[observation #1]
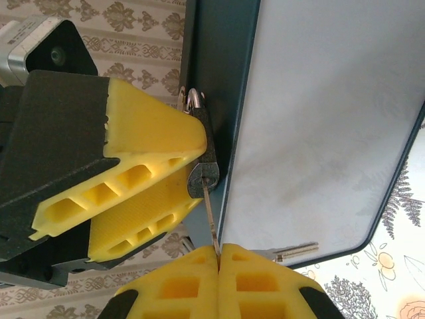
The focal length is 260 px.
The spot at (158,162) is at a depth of 0.087 m.
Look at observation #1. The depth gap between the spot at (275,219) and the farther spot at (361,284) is 0.060 m.
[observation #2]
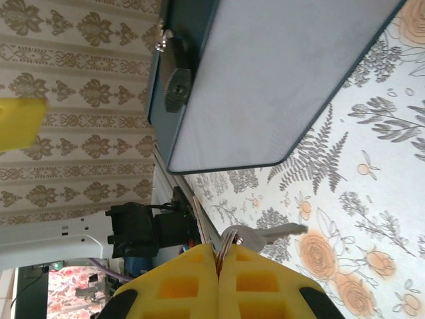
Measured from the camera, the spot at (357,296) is 0.194 m away.
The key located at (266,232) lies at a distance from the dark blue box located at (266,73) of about 0.102 m.
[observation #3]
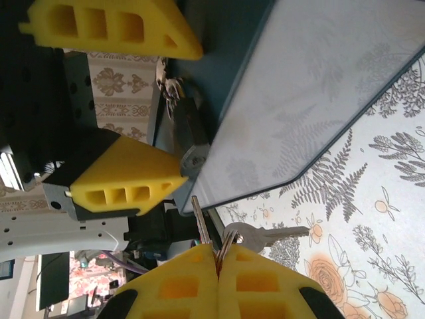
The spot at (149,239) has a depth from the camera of 0.423 m.
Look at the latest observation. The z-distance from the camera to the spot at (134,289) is 0.063 m.
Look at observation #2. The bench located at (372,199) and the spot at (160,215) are 0.365 m apart.
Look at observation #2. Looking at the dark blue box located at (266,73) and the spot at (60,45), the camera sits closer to the dark blue box located at (266,73).
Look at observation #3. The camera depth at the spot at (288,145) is 0.174 m.
